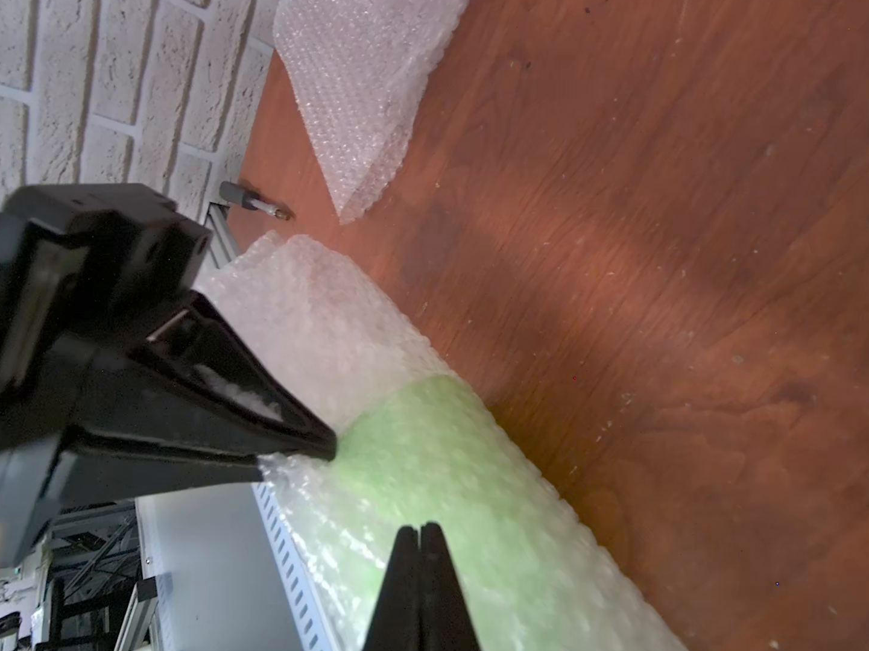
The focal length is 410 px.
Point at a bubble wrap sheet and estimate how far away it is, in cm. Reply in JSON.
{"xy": [427, 462], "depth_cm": 14.7}
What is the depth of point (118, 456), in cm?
13.0
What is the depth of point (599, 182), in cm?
17.4
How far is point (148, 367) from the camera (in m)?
0.12
